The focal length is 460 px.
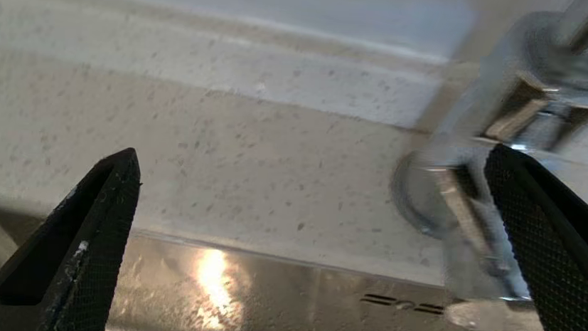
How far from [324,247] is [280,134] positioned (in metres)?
0.077

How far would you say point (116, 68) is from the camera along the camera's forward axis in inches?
11.40

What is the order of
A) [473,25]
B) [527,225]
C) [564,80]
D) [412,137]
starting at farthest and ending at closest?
1. [412,137]
2. [473,25]
3. [564,80]
4. [527,225]

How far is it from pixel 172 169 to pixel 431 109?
0.162 m

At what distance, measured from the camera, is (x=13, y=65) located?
28.2cm

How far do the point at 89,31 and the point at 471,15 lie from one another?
209 mm

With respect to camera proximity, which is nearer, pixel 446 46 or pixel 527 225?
pixel 527 225

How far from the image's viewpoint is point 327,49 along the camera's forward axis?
0.264 m

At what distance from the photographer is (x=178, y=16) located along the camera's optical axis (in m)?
0.254

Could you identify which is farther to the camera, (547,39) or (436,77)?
(436,77)

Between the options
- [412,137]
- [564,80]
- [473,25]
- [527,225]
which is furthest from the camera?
[412,137]

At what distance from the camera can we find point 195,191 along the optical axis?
0.269 meters

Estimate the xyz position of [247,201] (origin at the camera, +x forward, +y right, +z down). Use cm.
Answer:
(27.2, -2.7, 2.2)

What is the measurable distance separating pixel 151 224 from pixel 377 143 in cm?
14.8

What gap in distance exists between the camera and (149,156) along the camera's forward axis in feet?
0.898

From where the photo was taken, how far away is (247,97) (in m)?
0.302

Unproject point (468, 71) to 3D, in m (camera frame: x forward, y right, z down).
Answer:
(0.267, 0.098, -0.052)

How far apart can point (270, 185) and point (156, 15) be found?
0.115m

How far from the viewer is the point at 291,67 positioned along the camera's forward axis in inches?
10.92

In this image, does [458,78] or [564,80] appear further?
[458,78]

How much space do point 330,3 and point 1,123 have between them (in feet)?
0.653

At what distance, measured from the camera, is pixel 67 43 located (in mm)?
276

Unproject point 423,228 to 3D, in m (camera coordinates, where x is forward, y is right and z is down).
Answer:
(0.276, 0.076, 0.037)
